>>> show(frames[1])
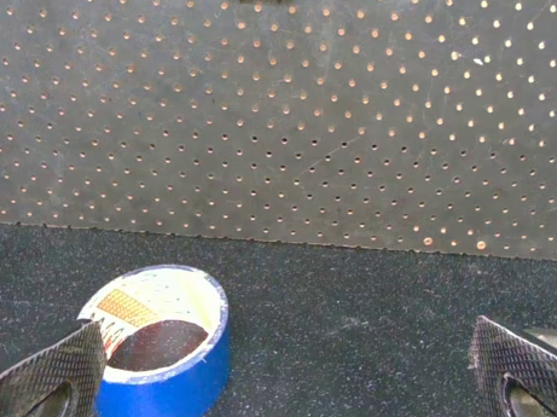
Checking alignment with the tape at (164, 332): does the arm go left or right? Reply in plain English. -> To line up with the tape at (164, 332), the gripper must shift left.
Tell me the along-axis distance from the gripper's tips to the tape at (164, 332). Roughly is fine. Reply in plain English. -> Only counting the approach direction, the tape at (164, 332) is forward of the fingertip plane by 132 mm.
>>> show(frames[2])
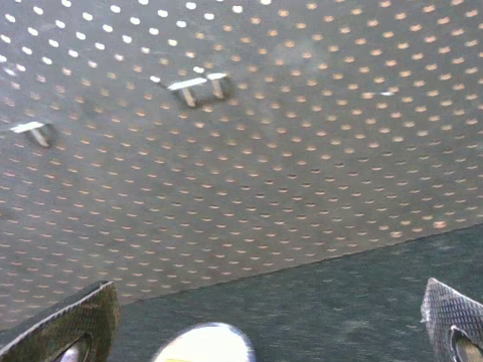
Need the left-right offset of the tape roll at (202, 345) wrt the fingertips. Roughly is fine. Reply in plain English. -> Lining my fingers up with the tape roll at (202, 345) takes a sideways move of 64 mm to the left.
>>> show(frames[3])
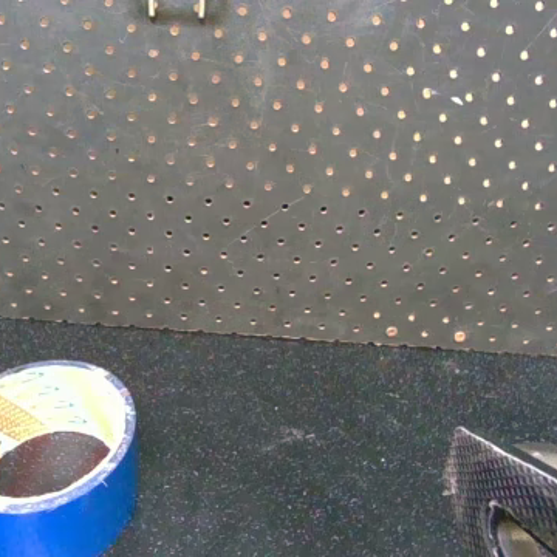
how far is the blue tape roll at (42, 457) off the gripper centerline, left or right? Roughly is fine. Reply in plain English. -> In the left-right direction, the blue tape roll at (42, 457) is displaced from the claw by 96 mm to the left.
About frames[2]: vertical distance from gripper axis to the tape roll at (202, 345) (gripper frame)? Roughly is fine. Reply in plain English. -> In gripper coordinates, the vertical delta from the gripper's pointing axis to the tape roll at (202, 345) is 193 mm down.
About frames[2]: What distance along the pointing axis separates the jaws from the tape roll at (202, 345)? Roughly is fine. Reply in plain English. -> Depth-wise, along the approach, the tape roll at (202, 345) lies in front of the fingers by 116 mm.
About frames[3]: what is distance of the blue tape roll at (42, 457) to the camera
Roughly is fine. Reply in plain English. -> Looking through the camera, the blue tape roll at (42, 457) is about 279 mm away.
